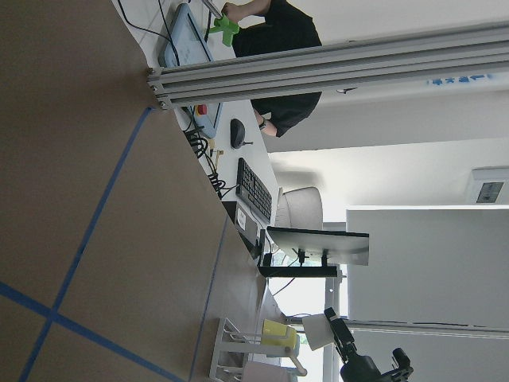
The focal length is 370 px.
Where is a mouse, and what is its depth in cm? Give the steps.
Location: (237, 130)
Edge pixels: (230, 122), (242, 145)
Span in the image = sqrt((242 - 230)^2 + (145 - 122)^2) = 26 px
True span ≈ 8.9 cm
Distance from the camera = focal length * true span / span in the image = 370 * 8.9 / 26 = 126.7 cm
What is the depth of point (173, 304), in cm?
66.8
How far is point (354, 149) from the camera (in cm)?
242.4
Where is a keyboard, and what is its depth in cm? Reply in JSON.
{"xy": [251, 190], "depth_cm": 143.6}
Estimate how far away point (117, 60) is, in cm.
53.5
